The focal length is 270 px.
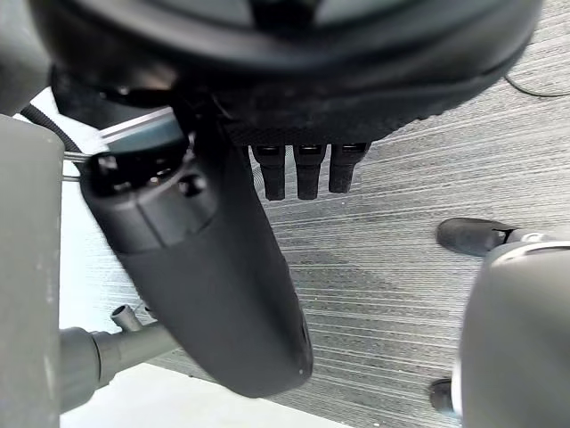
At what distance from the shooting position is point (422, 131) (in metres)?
0.557

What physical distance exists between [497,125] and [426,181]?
15.3cm

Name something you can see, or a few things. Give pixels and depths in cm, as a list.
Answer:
- floor (427, 178): 55.0 cm

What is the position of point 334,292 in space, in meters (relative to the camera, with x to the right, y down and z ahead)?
(0.106, 0.176, 0.649)

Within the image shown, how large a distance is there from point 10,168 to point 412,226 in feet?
1.935

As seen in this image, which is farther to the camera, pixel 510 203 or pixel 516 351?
pixel 510 203

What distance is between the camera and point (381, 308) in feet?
1.948

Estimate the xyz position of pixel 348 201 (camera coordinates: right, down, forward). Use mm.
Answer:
(138, -43, 635)

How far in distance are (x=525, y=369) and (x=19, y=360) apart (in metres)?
0.242

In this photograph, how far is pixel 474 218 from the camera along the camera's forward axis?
51.0cm

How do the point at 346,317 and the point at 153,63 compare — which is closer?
the point at 153,63

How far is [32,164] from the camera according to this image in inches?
4.83

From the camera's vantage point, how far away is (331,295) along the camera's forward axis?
651 millimetres

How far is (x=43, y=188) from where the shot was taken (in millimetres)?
126

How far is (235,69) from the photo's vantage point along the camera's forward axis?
0.150 feet

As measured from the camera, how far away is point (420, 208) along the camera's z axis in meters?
0.557

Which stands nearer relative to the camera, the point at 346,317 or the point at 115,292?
the point at 346,317

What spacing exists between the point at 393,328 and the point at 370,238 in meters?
0.198
